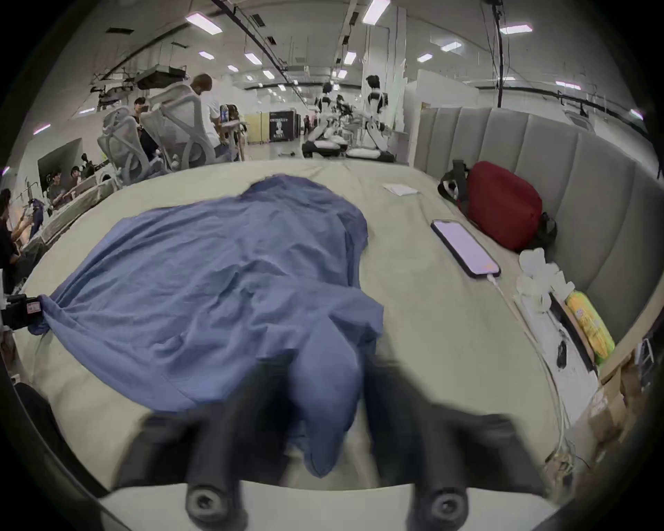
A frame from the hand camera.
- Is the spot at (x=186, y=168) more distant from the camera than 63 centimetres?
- Yes
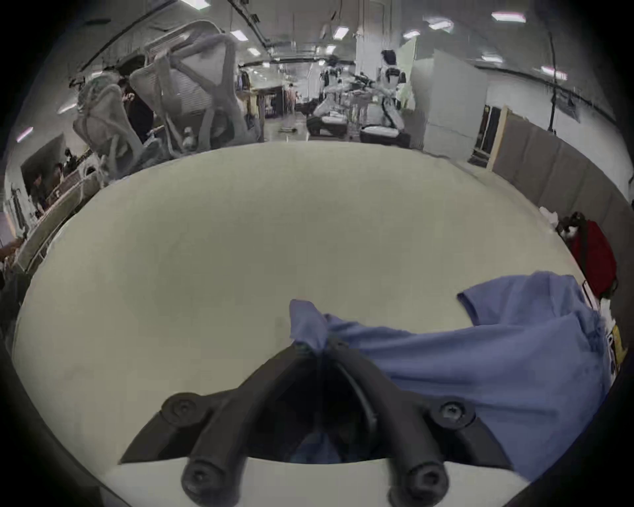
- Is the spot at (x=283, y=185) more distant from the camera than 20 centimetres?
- Yes
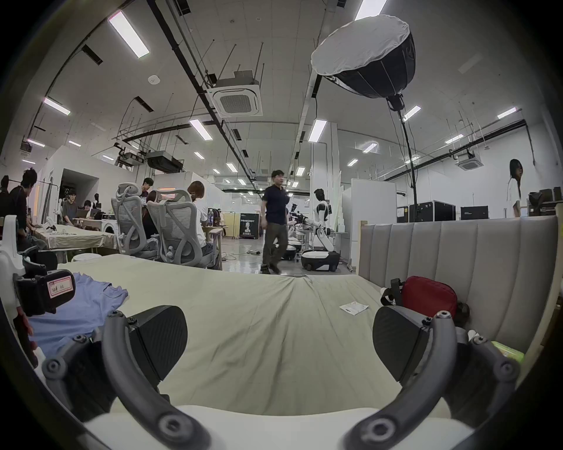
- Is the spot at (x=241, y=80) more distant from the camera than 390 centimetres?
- No
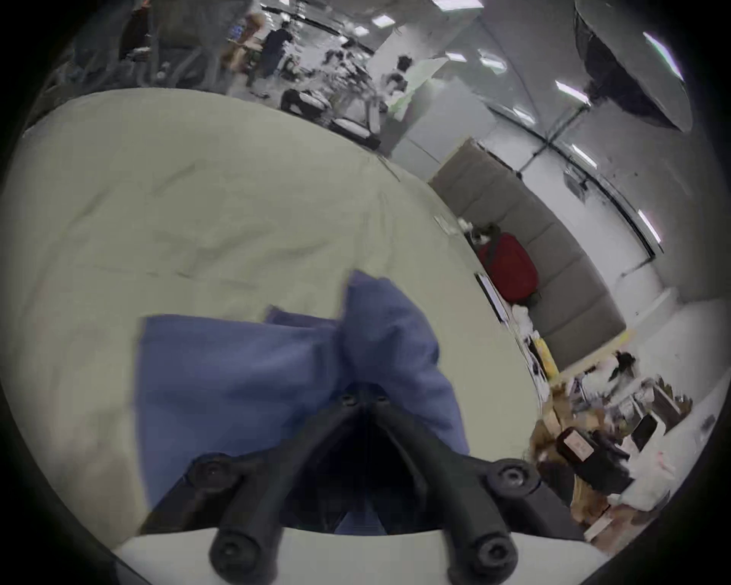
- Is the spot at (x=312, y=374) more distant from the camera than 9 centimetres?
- Yes
